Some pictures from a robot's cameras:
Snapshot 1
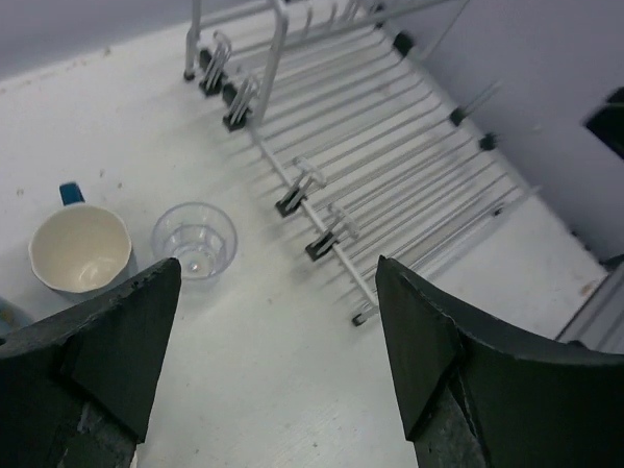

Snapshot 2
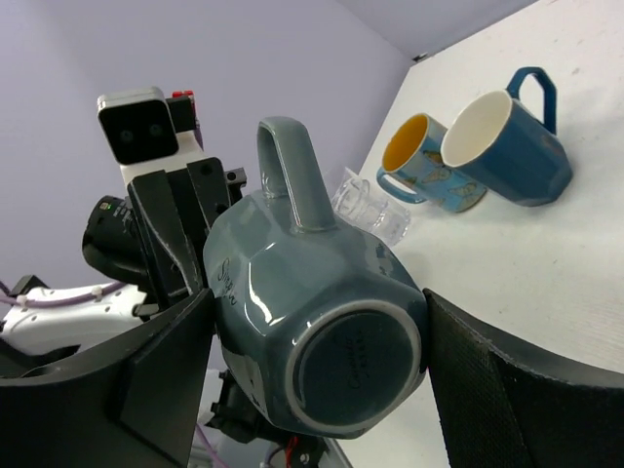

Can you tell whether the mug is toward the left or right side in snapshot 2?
right

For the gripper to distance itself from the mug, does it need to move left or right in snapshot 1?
right

